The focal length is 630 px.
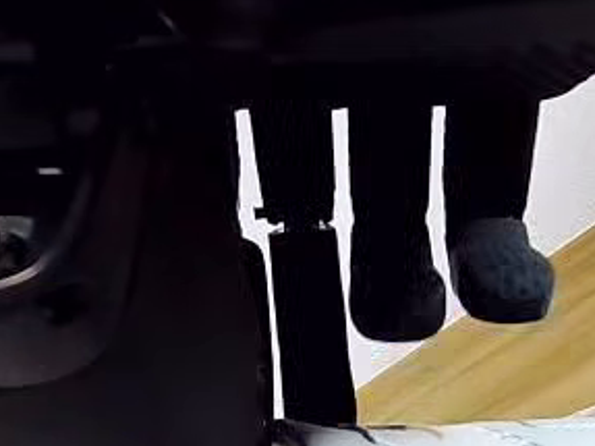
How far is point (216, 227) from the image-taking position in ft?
0.218

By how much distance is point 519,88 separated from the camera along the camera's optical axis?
0.228 ft

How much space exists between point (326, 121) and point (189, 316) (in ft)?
0.230

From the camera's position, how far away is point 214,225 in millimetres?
66

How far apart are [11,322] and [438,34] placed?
1.81 inches

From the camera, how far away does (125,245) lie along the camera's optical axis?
57 mm

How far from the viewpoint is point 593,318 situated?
198 mm

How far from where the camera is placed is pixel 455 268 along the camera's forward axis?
0.402 feet

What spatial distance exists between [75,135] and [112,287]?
1.4cm

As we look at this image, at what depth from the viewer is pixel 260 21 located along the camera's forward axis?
0.056 meters

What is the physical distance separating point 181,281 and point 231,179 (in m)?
0.013

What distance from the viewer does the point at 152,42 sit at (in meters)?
0.056

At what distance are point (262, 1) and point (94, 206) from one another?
2.3cm

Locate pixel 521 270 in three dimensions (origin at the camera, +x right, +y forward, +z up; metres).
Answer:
(0.043, 0.118, -0.009)

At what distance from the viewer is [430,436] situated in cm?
10.4

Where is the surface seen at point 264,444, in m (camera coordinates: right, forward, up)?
(-0.005, 0.086, -0.031)

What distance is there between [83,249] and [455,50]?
0.040 m

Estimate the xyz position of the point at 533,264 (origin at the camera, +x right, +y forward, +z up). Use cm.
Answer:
(4.6, 11.9, -0.8)
